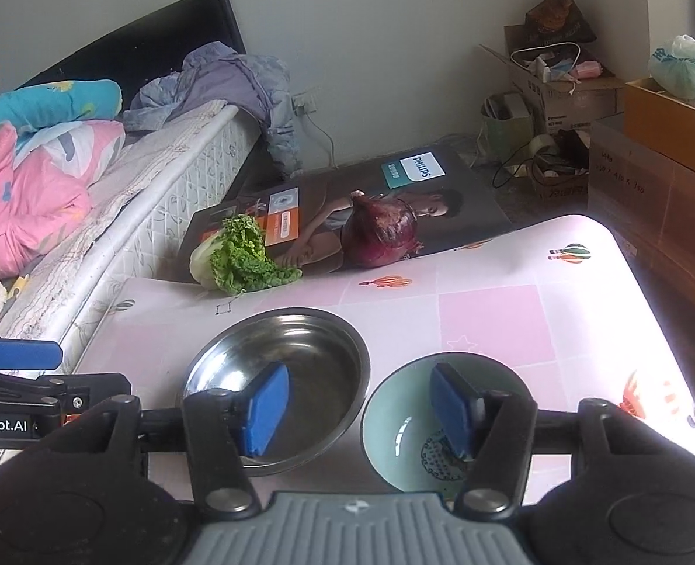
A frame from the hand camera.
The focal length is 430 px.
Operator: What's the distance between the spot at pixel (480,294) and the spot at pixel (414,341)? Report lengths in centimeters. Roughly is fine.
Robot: 9 cm.
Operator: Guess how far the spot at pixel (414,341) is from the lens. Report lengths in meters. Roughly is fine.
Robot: 0.40 m.
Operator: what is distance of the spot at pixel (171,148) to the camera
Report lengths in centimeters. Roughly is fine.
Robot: 101 cm.
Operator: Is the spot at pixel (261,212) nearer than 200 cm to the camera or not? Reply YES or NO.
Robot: YES.
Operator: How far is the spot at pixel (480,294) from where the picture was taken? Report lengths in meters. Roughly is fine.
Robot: 0.42 m.
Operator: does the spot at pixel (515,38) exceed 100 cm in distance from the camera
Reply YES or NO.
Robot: YES.
